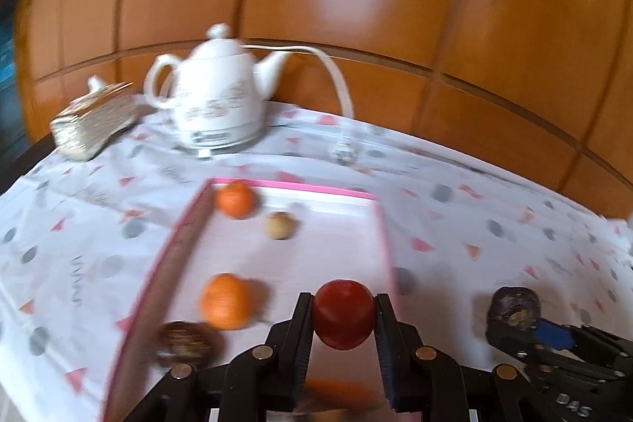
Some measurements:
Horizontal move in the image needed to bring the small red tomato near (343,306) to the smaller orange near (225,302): left.
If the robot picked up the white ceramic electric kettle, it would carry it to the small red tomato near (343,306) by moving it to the right in the frame.
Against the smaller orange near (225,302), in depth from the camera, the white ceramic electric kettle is farther.
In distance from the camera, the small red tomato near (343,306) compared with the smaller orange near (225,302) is closer.
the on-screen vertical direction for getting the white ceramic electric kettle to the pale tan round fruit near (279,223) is down
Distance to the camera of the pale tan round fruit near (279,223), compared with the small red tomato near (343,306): farther.
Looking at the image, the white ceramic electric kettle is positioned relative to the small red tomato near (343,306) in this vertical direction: up.
